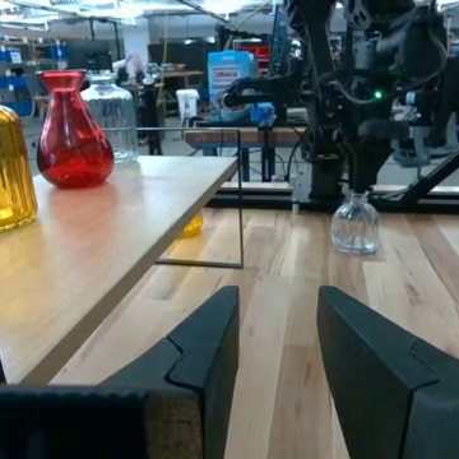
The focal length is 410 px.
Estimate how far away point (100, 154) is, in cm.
37.9
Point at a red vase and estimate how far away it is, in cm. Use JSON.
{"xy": [74, 152], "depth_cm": 36.4}
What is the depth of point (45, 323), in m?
0.17
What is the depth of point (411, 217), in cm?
70.8
